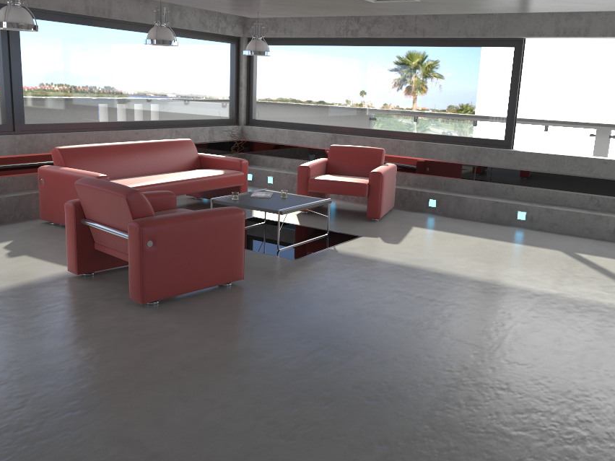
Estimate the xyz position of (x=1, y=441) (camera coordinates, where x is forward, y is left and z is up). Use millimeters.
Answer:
(3041, 1442, -998)

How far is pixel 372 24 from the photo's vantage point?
960 cm

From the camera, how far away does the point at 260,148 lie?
1113 centimetres

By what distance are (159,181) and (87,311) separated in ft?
10.1

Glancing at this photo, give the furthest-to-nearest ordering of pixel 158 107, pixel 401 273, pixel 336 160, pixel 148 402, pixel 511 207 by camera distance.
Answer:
pixel 158 107 → pixel 336 160 → pixel 511 207 → pixel 401 273 → pixel 148 402

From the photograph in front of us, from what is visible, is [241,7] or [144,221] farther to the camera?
[241,7]

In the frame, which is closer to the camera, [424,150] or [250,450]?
[250,450]

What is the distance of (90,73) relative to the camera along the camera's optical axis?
8675 mm

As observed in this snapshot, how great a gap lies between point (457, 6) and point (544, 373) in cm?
460

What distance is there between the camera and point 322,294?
17.6ft

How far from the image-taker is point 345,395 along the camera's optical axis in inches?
143

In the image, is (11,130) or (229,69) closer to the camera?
(11,130)

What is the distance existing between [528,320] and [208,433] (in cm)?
285

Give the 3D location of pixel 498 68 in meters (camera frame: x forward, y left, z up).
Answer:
(8.87, -2.66, 2.26)

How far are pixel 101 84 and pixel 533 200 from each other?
6128 millimetres

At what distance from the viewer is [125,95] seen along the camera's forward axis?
921 cm

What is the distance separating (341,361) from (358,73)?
687 cm

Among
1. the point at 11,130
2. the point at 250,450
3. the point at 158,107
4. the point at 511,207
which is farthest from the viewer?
the point at 158,107

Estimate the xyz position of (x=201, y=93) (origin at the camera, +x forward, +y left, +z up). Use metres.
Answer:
(10.51, 1.73, 2.24)

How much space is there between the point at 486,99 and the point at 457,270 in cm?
373

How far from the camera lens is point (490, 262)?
660 cm

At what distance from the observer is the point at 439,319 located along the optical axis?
490cm

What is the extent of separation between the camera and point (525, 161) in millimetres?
8691
